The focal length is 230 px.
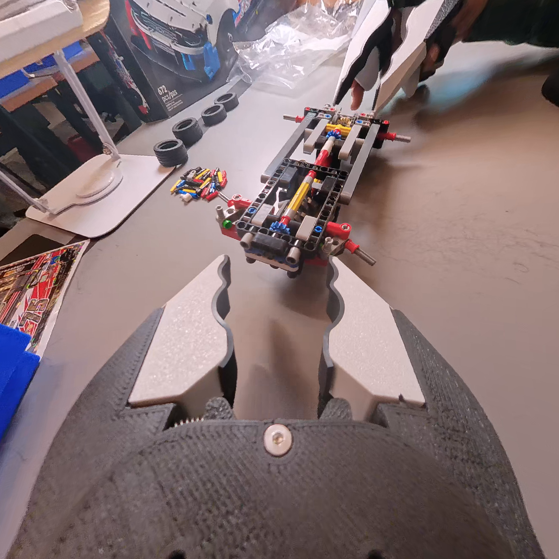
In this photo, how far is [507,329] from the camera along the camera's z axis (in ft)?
0.47

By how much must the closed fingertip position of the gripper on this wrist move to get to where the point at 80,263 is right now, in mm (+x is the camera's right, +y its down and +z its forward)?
(-235, -5, 124)

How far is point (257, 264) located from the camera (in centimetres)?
21.6

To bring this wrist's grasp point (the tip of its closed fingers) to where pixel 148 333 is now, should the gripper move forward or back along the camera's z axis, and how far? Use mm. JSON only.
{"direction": "back", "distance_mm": 72}

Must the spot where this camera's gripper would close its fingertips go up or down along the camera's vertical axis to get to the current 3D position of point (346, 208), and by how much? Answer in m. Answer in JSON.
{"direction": "up", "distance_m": 0.054}

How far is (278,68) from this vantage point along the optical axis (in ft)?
1.40

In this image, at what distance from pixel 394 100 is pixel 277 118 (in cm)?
16.4

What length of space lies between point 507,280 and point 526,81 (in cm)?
28.4

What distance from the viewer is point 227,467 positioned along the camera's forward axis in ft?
0.15

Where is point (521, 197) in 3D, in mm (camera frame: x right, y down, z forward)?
(196, -66, 190)

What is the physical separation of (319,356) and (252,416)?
2.24 inches

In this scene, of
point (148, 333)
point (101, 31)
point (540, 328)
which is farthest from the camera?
point (101, 31)

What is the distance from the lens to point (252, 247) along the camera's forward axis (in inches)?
5.97

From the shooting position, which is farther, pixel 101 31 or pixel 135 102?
pixel 135 102

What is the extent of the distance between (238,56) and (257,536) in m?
0.63

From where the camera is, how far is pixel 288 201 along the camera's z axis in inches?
6.80

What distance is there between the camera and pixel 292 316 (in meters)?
0.18

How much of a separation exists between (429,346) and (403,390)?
22mm

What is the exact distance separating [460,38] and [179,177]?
383 mm

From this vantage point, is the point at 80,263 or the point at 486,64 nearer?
the point at 80,263

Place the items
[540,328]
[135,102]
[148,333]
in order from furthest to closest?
[135,102] → [540,328] → [148,333]

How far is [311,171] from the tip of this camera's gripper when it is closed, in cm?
7.4

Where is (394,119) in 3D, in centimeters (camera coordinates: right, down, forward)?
(14.1, -19.7, 28.9)

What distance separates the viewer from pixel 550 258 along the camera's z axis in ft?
0.53

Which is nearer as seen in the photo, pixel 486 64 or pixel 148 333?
pixel 148 333

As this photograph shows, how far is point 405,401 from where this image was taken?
0.06 meters

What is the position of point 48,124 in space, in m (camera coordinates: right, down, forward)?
(-1.127, -0.757, 1.145)
